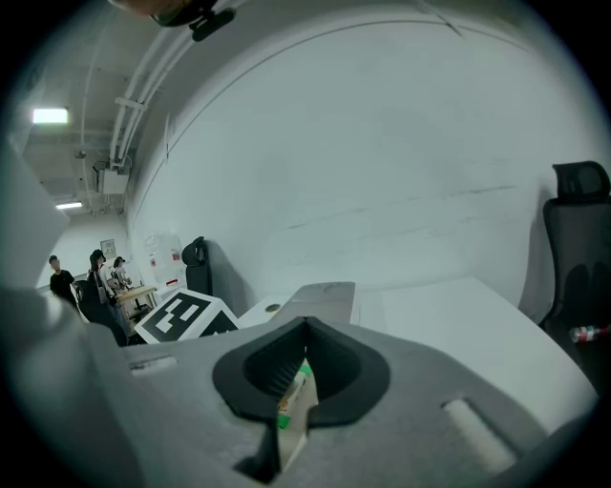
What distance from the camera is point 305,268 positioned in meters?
0.609

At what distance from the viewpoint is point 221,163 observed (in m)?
0.688

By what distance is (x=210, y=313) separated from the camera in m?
0.096

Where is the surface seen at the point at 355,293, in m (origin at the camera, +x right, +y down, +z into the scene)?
(0.137, 0.139, 0.387)

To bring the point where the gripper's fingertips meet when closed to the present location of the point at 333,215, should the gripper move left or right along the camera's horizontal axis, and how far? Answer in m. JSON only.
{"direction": "right", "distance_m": 0.106}

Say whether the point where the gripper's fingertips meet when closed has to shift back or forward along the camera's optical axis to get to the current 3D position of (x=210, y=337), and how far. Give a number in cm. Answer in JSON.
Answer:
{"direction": "back", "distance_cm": 4.1}

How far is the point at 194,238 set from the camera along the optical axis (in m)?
0.894

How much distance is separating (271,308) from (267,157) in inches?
25.97

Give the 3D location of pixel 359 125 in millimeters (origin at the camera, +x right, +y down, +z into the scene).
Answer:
(194, -445, 430)

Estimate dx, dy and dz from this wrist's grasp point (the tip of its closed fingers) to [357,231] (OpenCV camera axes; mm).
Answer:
(190, -102, 402)

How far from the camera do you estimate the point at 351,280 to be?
545 mm

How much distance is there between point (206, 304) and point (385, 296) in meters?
0.522

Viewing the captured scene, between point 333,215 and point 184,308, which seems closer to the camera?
point 184,308

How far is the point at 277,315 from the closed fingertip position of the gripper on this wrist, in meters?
0.287

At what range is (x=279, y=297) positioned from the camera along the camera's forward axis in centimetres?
64.0

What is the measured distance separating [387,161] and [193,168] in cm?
118.2

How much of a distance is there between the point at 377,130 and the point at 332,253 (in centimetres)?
49.8

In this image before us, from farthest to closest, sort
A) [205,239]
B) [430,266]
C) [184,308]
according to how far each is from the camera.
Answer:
[205,239] → [430,266] → [184,308]

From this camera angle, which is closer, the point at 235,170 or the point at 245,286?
the point at 235,170

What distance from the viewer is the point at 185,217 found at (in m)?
0.908

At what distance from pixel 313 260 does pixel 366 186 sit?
13.78 inches

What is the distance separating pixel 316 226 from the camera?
561 millimetres

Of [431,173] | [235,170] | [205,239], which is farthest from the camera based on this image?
[205,239]

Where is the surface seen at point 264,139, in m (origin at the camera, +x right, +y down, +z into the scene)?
(-0.198, -0.491, 0.572)

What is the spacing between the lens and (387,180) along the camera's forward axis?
440 millimetres

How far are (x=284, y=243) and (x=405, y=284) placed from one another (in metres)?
0.513

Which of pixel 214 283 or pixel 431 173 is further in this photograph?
pixel 214 283
